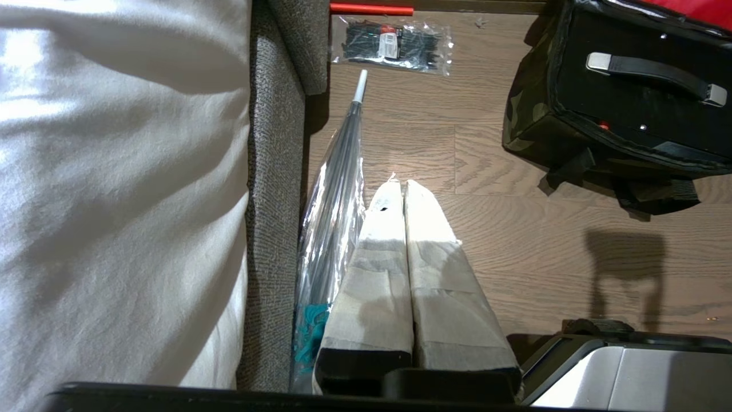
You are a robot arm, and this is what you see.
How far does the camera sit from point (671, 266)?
63.6 centimetres

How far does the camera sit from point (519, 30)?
72.1 centimetres

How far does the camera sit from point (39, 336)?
12.9 centimetres

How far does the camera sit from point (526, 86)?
61.5 centimetres

